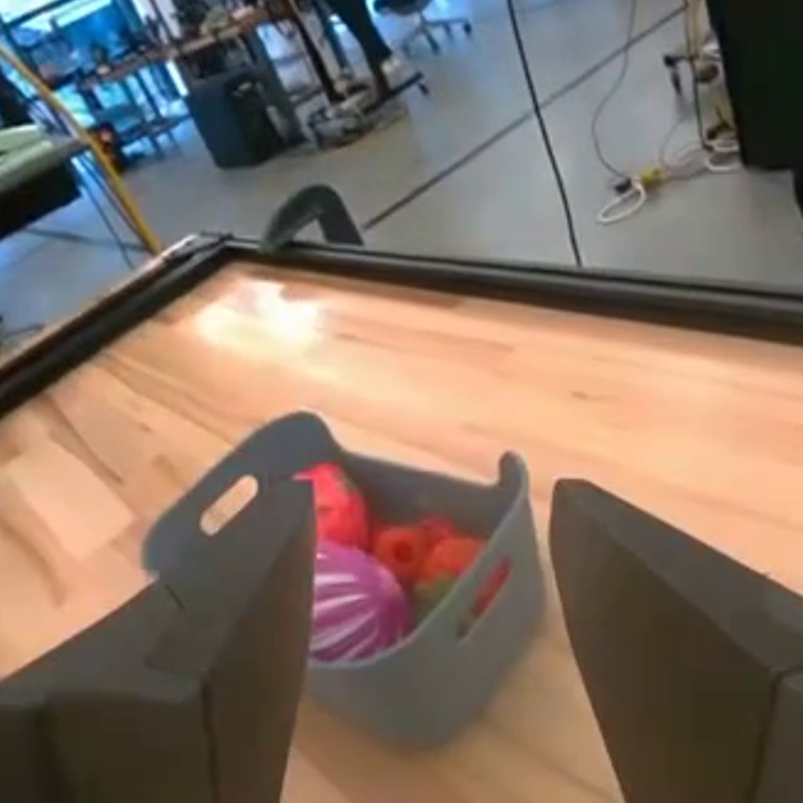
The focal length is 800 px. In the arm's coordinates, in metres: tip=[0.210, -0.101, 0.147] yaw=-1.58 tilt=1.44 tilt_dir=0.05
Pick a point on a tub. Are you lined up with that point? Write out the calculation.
Tub: at (423, 524)
Spot straight below the gripper: below the picture
Gap right in the picture ~ -0.050 m
Gap up in the picture ~ 0.169 m
Picture right, in the arm's axes = (cos(yaw), sin(yaw)) = (cos(-1.58), sin(-1.58)) = (-0.009, -1.000)
Picture up, in the arm's axes = (-sin(yaw), cos(yaw)) = (1.000, -0.009)
Move = gap right * picture right + gap up * picture up = -0.050 * (-0.009, -1.000) + 0.169 * (1.000, -0.009) = (0.169, 0.048) m
Target = tip + move = (0.210, -0.101) + (0.169, 0.048) = (0.379, -0.053) m
Distance to move = sqrt(0.169**2 + 0.048**2) = 0.176 m
Lined up (within 0.02 m)? 0.176 >= 0.02, so no
